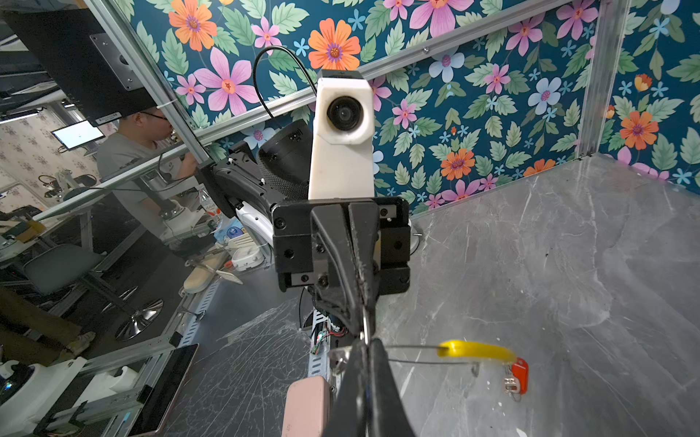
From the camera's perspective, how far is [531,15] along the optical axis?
549 mm

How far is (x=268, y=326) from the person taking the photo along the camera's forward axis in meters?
0.58

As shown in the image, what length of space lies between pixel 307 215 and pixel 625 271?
1.869 ft

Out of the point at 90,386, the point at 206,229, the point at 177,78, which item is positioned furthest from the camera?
the point at 206,229

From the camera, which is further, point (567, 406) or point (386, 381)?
point (567, 406)

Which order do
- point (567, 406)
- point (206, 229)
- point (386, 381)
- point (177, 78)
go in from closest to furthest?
point (386, 381), point (567, 406), point (177, 78), point (206, 229)

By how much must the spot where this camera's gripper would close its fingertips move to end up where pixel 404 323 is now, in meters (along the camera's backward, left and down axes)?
(-0.395, -0.075, 0.161)

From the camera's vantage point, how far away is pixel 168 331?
65.4cm

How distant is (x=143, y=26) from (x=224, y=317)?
0.64 m

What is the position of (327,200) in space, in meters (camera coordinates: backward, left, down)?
(-0.177, 0.028, -0.007)

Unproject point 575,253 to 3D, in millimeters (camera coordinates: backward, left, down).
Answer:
(-487, -411, 80)

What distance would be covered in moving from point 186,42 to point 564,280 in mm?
880

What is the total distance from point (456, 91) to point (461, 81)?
0.02m

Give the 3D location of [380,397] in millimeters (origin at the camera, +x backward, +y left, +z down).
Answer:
(-64, -3, 45)

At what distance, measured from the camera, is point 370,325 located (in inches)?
4.09

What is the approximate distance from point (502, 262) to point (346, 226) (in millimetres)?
491

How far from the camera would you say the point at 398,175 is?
2.435 feet

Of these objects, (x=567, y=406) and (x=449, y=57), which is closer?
(x=567, y=406)

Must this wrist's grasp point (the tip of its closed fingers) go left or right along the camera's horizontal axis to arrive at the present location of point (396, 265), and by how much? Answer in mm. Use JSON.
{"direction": "right", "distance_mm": 24}

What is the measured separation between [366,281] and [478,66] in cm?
67.9

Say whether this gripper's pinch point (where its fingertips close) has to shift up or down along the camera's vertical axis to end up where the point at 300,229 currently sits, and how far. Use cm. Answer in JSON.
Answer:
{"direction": "up", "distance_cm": 3.8}

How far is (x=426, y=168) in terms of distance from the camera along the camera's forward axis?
2.428 feet

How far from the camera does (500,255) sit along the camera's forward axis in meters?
0.54

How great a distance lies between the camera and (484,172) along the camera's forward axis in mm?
767

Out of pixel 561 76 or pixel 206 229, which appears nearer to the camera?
pixel 561 76

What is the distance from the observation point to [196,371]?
0.55 metres

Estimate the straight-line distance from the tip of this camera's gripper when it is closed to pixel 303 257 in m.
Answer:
0.10
